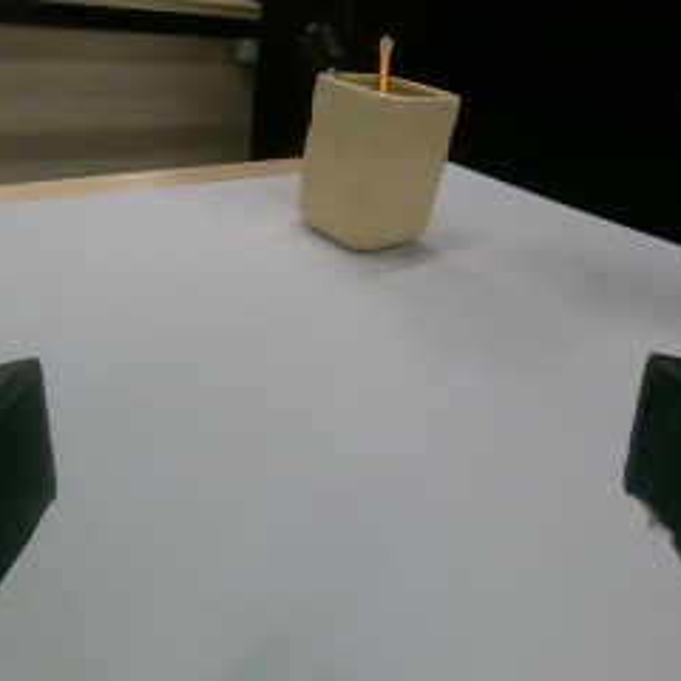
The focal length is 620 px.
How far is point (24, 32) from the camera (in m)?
1.345
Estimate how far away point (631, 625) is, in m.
0.201
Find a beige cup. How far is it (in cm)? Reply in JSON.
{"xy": [375, 151], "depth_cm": 40.2}
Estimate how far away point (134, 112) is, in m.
1.603
